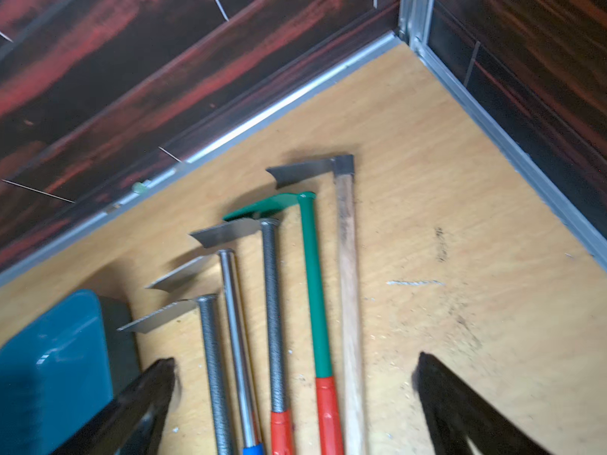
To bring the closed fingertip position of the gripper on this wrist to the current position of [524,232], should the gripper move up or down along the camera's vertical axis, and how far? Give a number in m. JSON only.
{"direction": "up", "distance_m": 0.044}

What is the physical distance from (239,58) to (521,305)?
485 mm

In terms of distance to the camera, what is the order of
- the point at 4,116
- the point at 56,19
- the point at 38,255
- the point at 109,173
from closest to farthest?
1. the point at 56,19
2. the point at 4,116
3. the point at 109,173
4. the point at 38,255

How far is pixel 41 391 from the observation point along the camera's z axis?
0.42 meters

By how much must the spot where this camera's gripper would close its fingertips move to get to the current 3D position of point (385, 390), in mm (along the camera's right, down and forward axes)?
(99, 126, 208)

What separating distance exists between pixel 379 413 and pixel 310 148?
359 millimetres

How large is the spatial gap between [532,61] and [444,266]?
0.24 metres

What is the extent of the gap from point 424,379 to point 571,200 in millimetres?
412

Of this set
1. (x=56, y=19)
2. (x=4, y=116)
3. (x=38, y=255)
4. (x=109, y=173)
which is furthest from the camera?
(x=38, y=255)

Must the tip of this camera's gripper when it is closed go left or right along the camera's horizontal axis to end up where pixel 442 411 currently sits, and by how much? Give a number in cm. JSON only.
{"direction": "right", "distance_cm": 4.5}

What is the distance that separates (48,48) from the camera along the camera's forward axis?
0.29m

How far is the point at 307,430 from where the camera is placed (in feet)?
1.02

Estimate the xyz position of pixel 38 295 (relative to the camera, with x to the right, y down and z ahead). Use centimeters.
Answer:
(-57.3, 13.6, 51.3)

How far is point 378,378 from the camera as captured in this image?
1.013ft

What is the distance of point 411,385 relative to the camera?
0.09 m

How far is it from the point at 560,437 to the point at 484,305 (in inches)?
4.64

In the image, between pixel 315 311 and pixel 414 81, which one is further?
pixel 414 81

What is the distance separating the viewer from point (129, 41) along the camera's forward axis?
31.7 cm

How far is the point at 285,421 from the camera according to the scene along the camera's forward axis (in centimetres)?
30.6

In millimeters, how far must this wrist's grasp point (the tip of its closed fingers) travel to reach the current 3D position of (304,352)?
265

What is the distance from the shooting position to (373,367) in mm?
314

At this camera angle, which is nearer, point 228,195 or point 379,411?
point 379,411

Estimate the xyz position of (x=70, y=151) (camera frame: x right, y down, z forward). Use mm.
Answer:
(-395, -120, 404)

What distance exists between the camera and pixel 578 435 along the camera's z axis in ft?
0.83

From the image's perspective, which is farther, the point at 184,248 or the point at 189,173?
the point at 189,173

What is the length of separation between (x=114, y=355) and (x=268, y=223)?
28.7 centimetres

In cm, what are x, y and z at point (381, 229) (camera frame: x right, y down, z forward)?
(10.6, 0.2, 36.1)
